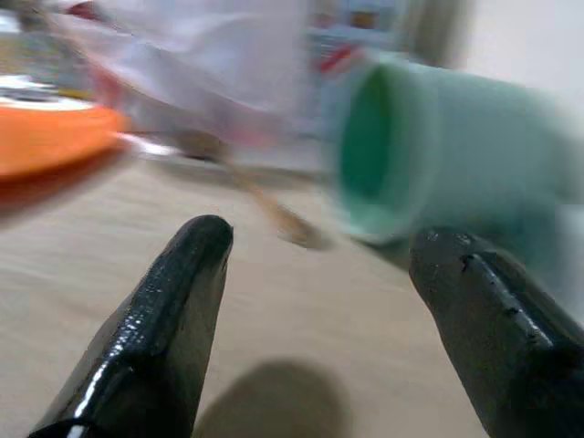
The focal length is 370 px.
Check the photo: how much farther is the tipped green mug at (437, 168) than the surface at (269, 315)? 21 mm
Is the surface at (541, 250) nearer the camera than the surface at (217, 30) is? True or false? True
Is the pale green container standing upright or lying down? It is lying on its side.
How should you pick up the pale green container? Close the fingers gently around its sides and lift slowly so it doesn't roll away.
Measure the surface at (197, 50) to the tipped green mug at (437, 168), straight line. 203 mm
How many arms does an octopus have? Eight arms
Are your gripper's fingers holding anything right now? No, nothing is between them.
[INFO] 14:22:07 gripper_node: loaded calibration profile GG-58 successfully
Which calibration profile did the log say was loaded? GG-58
